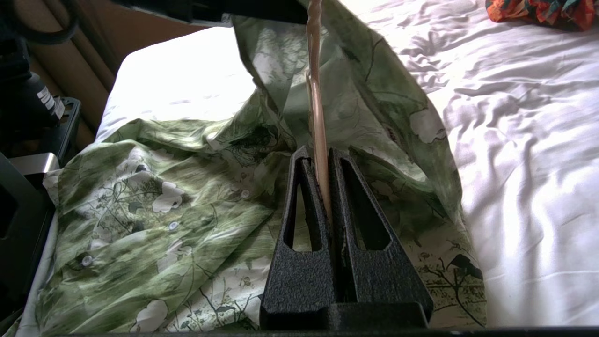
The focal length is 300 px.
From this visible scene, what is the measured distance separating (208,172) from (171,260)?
0.143m

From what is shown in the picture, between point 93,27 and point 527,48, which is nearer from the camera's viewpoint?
point 527,48

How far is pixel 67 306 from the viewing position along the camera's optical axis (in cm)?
32.9

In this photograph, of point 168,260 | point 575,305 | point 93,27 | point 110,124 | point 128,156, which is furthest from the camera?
point 93,27

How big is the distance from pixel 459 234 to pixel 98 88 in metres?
1.543

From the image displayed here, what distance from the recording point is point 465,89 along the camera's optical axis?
19.97 inches

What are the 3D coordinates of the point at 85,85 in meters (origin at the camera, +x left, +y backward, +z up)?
(0.922, -1.281, 0.364)

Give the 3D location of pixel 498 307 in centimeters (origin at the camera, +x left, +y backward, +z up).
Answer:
(-18.4, -27.5, -12.7)

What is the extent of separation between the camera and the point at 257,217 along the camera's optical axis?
0.370 metres

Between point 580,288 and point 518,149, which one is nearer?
point 580,288

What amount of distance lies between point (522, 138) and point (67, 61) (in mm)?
1523

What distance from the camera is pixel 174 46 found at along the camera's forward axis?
0.804m

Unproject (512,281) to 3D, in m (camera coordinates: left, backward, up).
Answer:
(-0.209, -0.290, -0.109)

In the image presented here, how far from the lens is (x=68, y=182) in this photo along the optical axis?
48.0cm

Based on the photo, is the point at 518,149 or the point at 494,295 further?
the point at 518,149

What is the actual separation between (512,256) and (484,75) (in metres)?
0.362

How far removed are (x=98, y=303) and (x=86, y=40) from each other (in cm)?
134.3

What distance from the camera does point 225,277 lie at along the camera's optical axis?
13.03 inches

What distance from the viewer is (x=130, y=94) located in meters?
0.675

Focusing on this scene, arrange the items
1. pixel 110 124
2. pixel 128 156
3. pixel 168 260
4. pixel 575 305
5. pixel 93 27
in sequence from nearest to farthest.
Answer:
pixel 575 305 < pixel 168 260 < pixel 128 156 < pixel 110 124 < pixel 93 27

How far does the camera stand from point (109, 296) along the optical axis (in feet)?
1.084

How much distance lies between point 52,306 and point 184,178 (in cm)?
21.4

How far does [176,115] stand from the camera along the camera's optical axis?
577 millimetres
